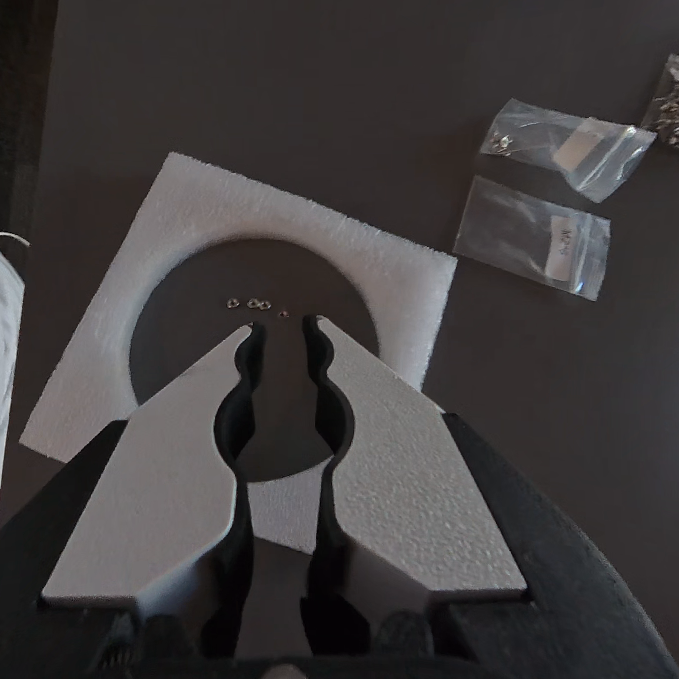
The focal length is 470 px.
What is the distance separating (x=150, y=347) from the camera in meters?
0.166

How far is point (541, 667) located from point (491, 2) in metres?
0.288

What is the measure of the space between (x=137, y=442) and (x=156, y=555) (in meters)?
0.026

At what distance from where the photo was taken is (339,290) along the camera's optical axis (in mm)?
189

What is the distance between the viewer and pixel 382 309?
181mm

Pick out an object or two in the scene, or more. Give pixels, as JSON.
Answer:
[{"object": "clear parts bags", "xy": [533, 238]}]

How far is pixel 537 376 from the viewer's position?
19.4 cm

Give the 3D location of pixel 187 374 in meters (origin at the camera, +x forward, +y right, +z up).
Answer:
(0.104, -0.035, -0.008)

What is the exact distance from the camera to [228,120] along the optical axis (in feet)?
0.665

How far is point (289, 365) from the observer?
175mm

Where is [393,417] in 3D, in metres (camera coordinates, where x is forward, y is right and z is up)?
(0.096, 0.010, -0.016)

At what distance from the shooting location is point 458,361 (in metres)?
0.190

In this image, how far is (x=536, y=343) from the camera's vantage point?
199 mm
